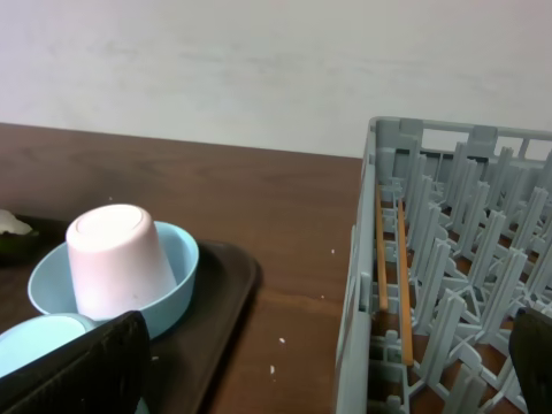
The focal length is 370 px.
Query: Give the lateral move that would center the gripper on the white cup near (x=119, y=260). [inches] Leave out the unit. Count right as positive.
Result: -5.4
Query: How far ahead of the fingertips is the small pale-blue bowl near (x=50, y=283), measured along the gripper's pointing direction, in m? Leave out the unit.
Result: 0.154
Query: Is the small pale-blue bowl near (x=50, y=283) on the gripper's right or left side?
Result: left
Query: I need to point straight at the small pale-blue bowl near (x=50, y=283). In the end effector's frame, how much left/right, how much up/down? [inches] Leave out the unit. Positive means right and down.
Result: [-8.0, 3.8]
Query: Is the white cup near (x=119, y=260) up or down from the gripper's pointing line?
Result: down
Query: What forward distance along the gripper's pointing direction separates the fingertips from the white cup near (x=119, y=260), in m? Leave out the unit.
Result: 0.139
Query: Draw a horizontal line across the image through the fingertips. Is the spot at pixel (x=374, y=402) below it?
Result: yes
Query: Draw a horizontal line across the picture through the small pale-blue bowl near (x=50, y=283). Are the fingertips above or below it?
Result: below
